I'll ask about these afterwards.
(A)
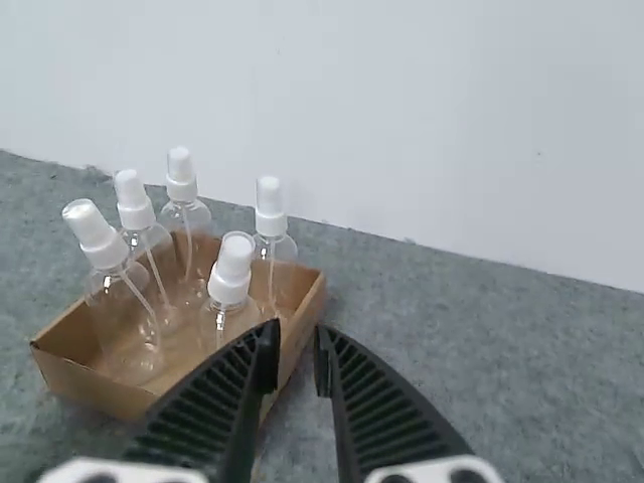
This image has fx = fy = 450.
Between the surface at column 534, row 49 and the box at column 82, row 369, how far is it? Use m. It's about 0.423 m.
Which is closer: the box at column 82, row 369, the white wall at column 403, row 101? The box, by the look of it.
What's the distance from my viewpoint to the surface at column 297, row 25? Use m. Around 0.424 m.
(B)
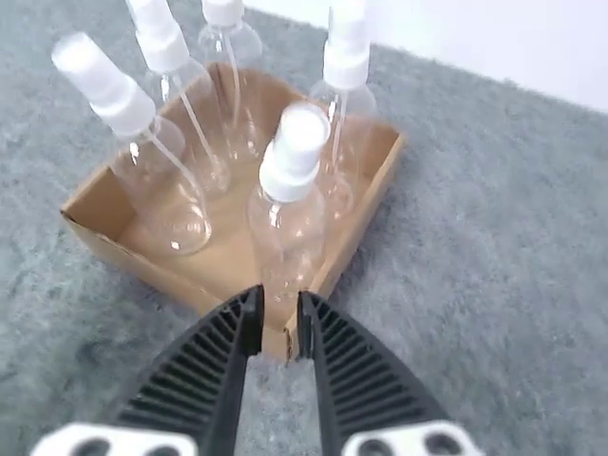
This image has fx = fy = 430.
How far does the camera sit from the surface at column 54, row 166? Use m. Roughly 0.338 m.
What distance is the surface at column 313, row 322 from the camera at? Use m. 0.114 m or so.
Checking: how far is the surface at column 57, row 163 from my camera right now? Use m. The surface at column 57, row 163 sits about 0.339 m away.
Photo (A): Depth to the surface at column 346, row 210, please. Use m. 0.519 m or so.
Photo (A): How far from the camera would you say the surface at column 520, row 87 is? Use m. Roughly 0.403 m from the viewpoint.
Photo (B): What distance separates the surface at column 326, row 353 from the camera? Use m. 0.104 m, roughly.
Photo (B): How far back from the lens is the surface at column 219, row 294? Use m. I'd estimate 0.284 m.
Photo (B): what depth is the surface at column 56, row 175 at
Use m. About 0.333 m from the camera.
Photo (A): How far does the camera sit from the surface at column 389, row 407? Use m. Around 0.093 m.
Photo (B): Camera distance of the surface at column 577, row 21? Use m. Its depth is about 0.322 m.
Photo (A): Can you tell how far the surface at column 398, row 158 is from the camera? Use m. 0.467 m.
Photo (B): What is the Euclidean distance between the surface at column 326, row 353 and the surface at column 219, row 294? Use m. roughly 0.192 m
